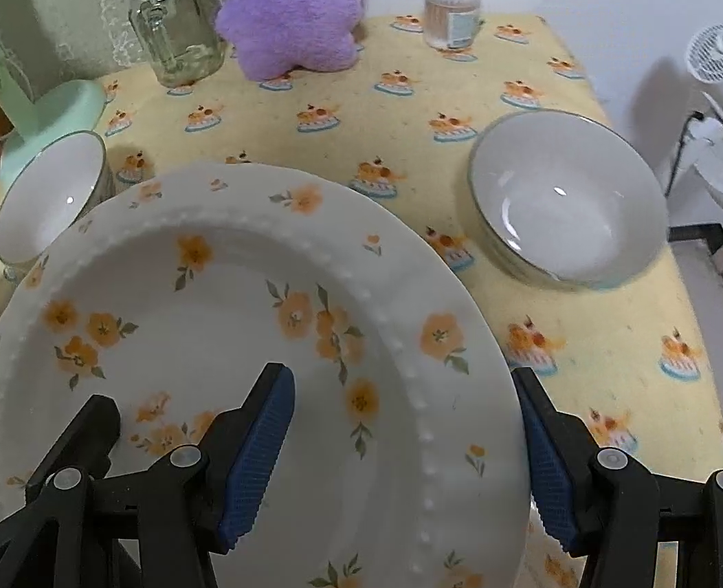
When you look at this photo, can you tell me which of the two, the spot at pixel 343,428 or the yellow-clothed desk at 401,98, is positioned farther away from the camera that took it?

Of the spot at pixel 343,428 and the yellow-clothed desk at 401,98, the one farther from the camera is the yellow-clothed desk at 401,98.

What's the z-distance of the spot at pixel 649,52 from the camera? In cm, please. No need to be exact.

From the viewpoint of this photo, the spot at pixel 649,52 is 44 centimetres away.

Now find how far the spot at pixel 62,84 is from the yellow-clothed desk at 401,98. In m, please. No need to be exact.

As the crow flies, the yellow-clothed desk at 401,98 to the spot at pixel 62,84 is 0.45 metres.

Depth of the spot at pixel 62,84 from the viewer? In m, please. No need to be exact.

The spot at pixel 62,84 has a depth from the camera of 0.41 metres.

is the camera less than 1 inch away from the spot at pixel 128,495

No.

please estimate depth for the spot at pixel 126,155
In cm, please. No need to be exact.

From the lens, the spot at pixel 126,155 is about 36 centimetres away.

